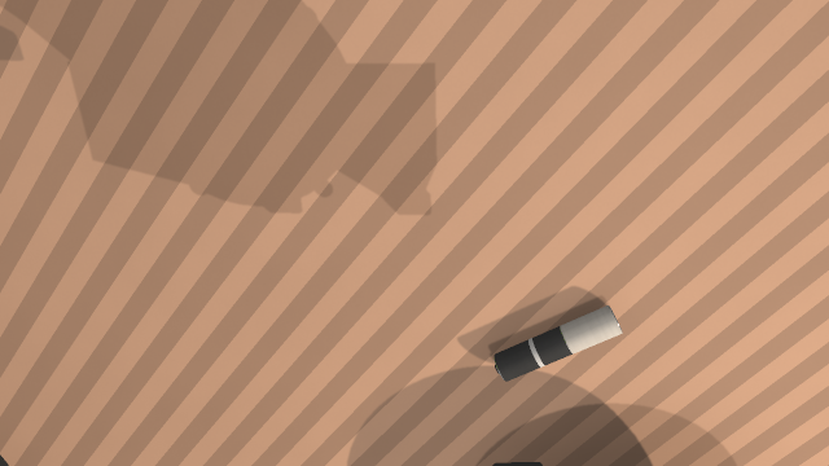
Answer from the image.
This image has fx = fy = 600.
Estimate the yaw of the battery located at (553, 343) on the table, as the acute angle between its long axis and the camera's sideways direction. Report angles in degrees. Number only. 30
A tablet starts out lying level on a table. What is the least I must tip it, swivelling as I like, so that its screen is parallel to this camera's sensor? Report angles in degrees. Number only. 24
